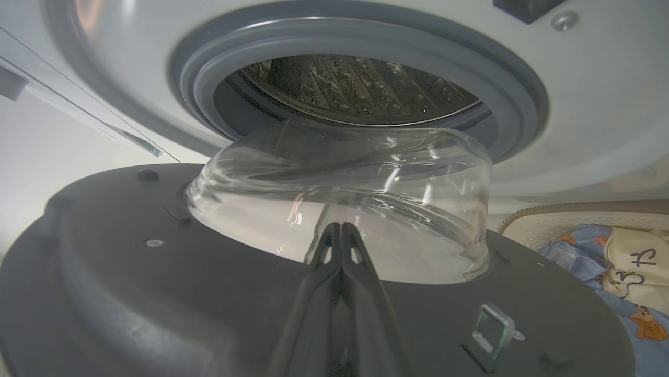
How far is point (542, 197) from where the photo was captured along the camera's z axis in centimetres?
34.7

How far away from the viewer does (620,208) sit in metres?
0.306

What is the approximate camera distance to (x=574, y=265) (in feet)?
1.305

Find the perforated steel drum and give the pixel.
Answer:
(355,84)

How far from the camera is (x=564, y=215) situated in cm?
36.6

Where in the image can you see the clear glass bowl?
[340,209]

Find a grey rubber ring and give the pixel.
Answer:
(208, 74)

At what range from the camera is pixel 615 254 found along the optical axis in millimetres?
352

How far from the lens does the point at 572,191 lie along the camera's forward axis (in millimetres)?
310

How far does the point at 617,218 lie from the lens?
328 mm
